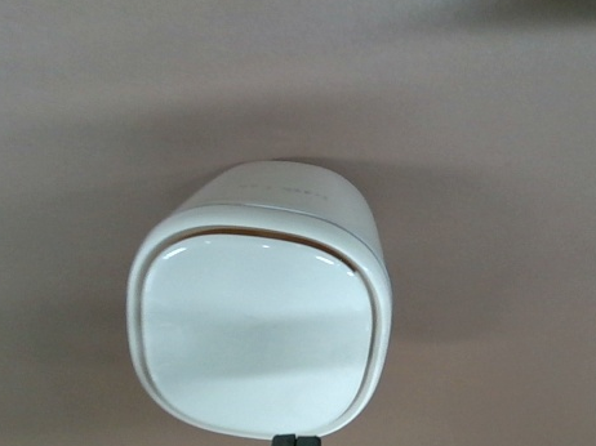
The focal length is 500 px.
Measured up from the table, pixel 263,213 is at 0.122 m.
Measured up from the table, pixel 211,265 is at 0.133 m.
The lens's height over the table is 0.342 m.
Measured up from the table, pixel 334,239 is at 0.128 m.
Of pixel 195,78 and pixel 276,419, pixel 276,419 is higher.
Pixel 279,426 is 0.135 m above the table.
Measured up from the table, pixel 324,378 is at 0.134 m.
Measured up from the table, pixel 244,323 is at 0.134 m.
